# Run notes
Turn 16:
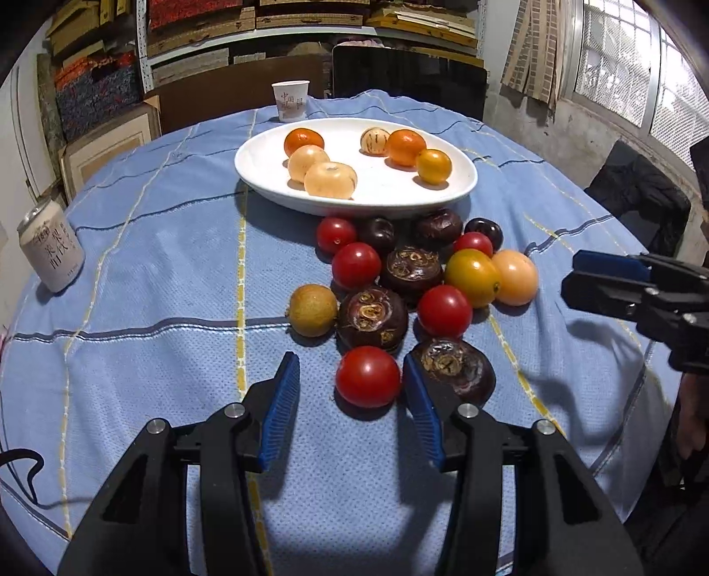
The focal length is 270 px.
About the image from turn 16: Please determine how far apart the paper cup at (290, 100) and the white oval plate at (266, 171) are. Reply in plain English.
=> Roughly 0.276 metres in a straight line.
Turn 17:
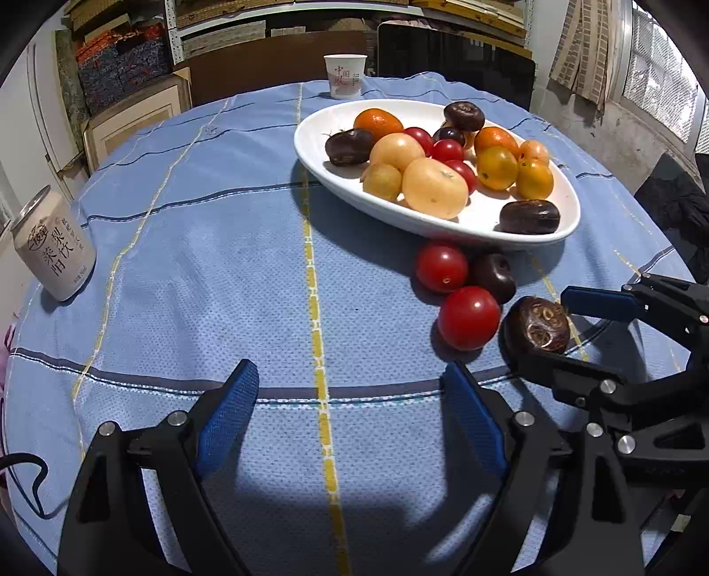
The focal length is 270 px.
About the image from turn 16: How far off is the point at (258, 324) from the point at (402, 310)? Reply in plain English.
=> Around 0.085 metres.
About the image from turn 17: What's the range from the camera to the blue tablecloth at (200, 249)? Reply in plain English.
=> 0.166 metres or so.
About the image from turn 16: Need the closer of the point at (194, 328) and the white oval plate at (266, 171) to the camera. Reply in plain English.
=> Going with the point at (194, 328).
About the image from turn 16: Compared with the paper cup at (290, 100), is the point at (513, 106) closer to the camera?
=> No
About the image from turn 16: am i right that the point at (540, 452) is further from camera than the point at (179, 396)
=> No
